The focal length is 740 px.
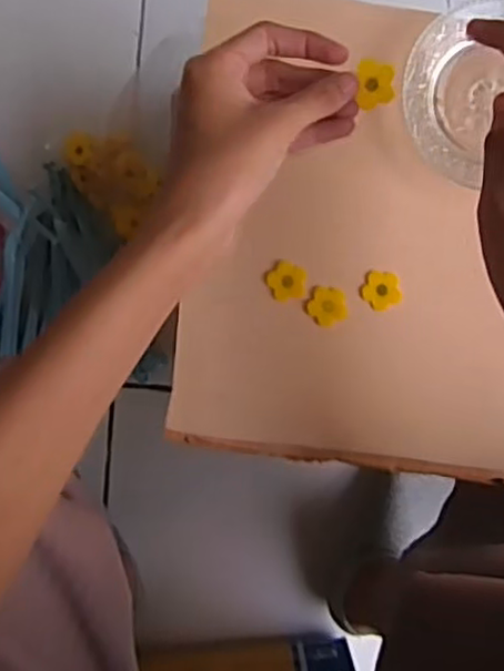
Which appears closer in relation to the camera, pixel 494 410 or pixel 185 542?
pixel 494 410

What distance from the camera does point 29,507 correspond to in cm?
30.6

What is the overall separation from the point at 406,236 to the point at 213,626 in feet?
1.45

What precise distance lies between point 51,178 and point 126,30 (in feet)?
0.50

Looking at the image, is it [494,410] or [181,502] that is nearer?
[494,410]

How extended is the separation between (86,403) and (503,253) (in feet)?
0.61

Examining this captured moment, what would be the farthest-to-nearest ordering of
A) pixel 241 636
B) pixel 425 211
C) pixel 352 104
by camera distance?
pixel 241 636
pixel 425 211
pixel 352 104

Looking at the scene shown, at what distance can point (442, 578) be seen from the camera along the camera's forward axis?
16.40 inches

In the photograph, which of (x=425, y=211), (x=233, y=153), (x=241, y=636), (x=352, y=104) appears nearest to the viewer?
(x=233, y=153)

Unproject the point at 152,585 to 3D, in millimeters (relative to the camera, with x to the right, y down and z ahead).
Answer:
(-91, 231, 716)

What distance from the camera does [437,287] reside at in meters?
0.45

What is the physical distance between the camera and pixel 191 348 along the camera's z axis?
45.9 centimetres

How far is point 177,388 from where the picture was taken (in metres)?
0.46

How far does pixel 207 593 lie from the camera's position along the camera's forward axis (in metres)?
0.72

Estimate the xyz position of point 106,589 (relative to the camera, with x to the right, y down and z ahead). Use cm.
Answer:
(-7.5, 13.1, 40.0)

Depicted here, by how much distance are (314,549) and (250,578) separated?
67mm

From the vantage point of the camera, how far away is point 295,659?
2.183ft

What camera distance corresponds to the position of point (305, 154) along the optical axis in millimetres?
450

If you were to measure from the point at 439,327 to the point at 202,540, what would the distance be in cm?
37.6

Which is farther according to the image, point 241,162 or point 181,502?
point 181,502

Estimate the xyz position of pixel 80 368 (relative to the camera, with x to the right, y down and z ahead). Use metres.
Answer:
(-0.068, 0.012, 0.302)

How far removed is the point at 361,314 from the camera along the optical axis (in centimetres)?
45.6

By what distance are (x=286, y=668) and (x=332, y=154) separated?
17.32 inches
